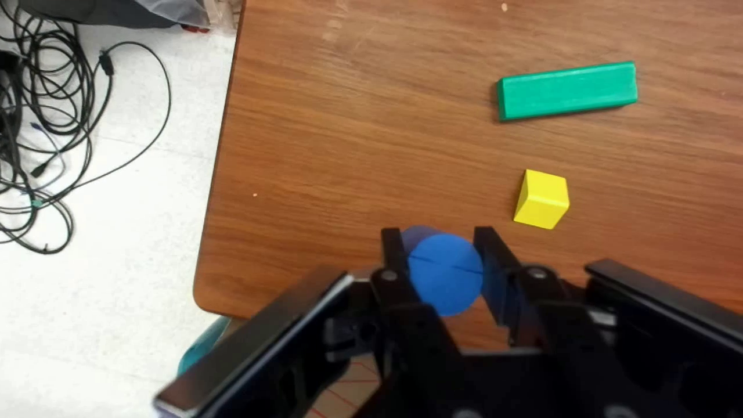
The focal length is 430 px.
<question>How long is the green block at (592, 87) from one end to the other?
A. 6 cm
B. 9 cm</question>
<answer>B.</answer>
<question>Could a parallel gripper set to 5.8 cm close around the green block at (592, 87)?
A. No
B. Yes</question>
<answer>B.</answer>
